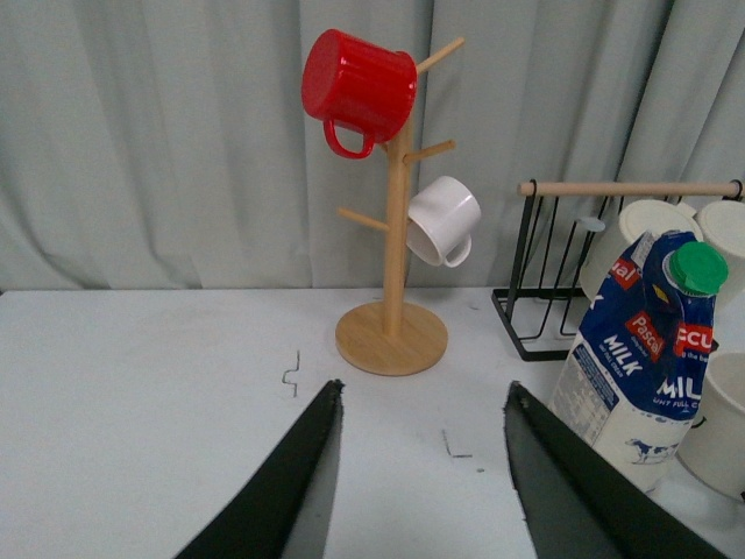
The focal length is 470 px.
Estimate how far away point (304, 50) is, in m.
0.429
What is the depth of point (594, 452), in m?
0.077
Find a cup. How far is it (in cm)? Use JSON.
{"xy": [444, 212], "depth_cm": 45.1}
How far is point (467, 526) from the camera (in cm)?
33.7
